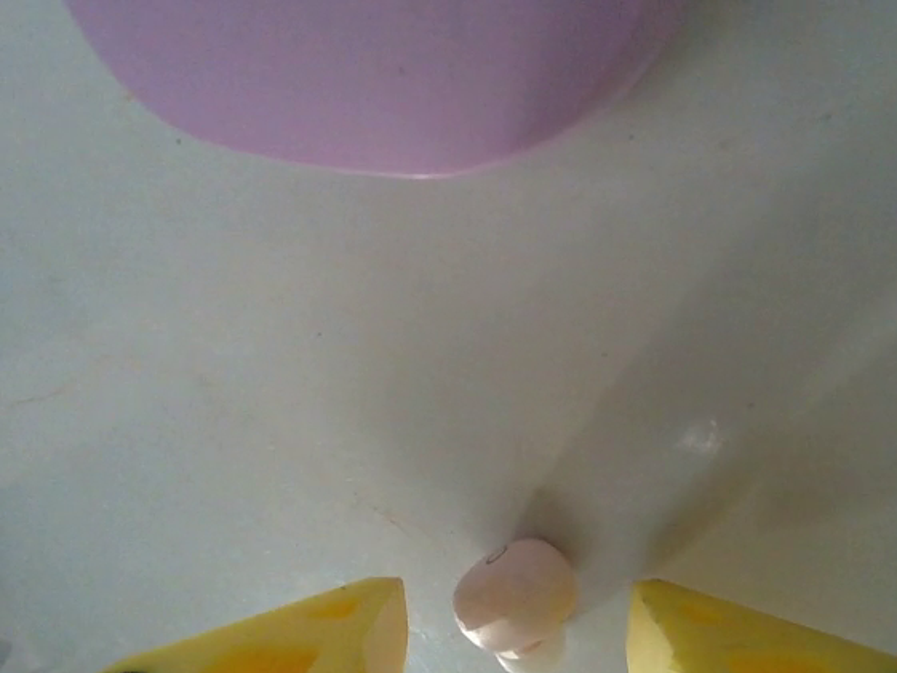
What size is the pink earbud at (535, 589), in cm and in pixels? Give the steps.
Physical size ~ 1.8 cm
Endpoints: (487, 649), (564, 555)
Size in pixels = sqrt((564 - 487)**2 + (649 - 555)**2) = 122 px
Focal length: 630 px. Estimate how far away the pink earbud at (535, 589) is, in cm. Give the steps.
Distance = focal length * physical size / size in pixels = 630 * 1.8 / 122 = 9.3 cm
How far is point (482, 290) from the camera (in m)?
0.084
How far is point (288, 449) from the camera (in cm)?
11.9
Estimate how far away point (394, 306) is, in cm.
9.2
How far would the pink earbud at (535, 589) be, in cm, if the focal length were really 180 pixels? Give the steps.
Distance = focal length * physical size / size in pixels = 180 * 1.8 / 122 = 2.7 cm
